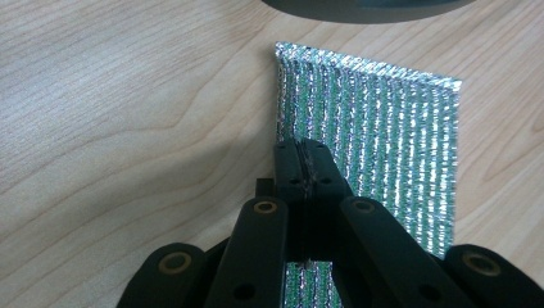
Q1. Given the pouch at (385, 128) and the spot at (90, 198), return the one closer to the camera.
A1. the spot at (90, 198)

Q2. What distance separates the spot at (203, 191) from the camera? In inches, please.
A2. 4.5 in

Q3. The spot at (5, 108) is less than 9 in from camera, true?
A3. yes

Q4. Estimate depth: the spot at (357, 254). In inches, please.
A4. 2.5 in

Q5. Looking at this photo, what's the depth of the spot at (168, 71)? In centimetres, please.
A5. 11.1 cm

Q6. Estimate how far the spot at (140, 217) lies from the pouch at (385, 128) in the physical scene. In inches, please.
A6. 4.3 in

